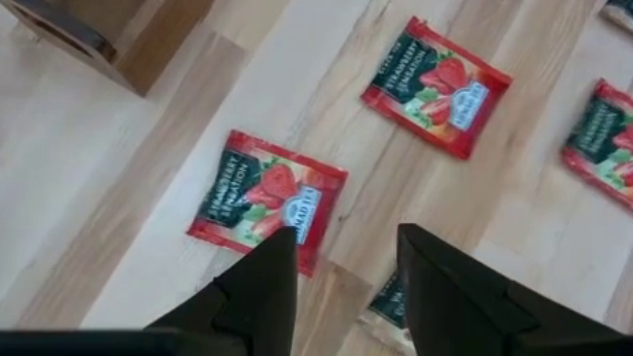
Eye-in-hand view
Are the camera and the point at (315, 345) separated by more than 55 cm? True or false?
False.
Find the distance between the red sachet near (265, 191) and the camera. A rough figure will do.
26 cm.
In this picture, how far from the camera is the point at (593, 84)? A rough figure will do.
29 cm.
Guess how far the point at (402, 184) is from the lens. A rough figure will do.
27 cm.
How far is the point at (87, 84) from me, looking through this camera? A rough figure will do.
26 cm.
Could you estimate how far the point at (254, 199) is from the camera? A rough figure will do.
25 cm.
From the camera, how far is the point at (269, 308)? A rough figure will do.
7 cm.
